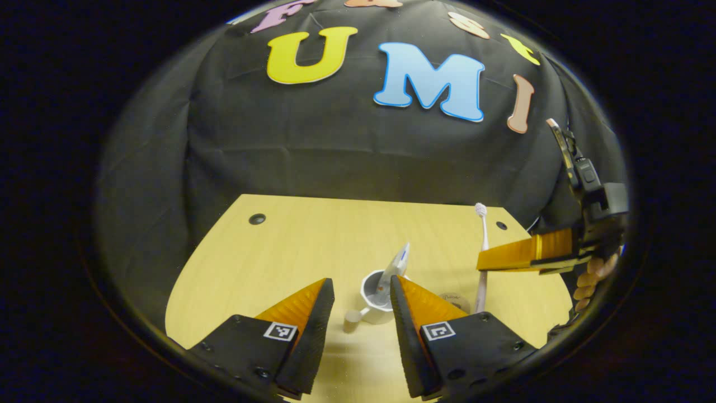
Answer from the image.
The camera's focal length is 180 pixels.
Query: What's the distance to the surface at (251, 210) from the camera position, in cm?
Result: 55.9 cm
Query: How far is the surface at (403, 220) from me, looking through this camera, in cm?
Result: 57.3 cm
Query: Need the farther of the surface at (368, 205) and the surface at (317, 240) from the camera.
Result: the surface at (368, 205)
